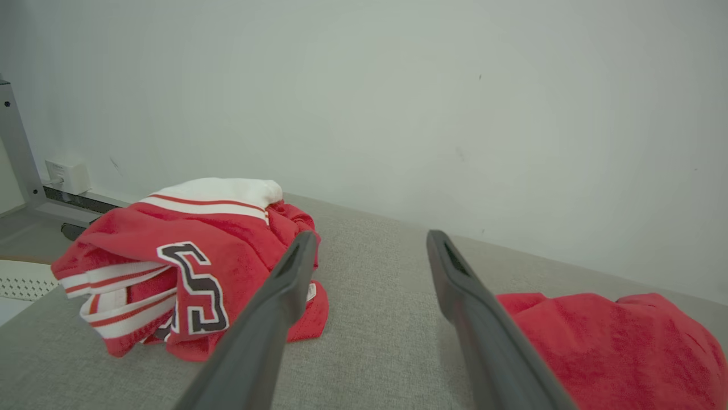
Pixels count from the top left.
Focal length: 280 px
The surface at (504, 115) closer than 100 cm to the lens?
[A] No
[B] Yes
[B] Yes
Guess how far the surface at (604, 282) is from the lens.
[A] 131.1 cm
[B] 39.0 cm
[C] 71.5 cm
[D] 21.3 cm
[B] 39.0 cm
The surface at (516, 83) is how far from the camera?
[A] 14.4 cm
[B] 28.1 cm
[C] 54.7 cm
[C] 54.7 cm
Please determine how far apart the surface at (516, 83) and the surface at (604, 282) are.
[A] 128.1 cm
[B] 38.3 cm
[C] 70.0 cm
[B] 38.3 cm
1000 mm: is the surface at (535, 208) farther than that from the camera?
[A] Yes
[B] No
[B] No
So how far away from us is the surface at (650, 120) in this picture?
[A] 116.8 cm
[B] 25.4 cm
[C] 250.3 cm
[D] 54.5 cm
[D] 54.5 cm
